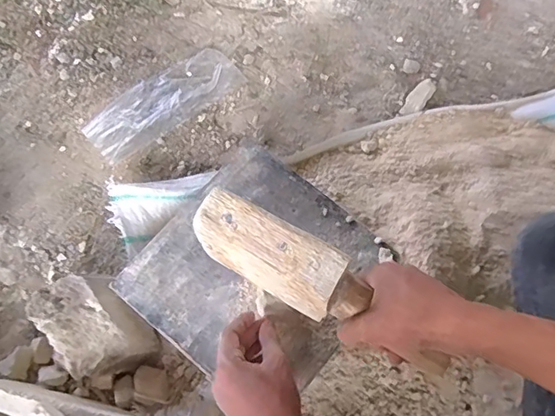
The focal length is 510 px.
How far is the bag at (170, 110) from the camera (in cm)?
77.0
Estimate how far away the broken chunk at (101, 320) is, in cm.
59.2
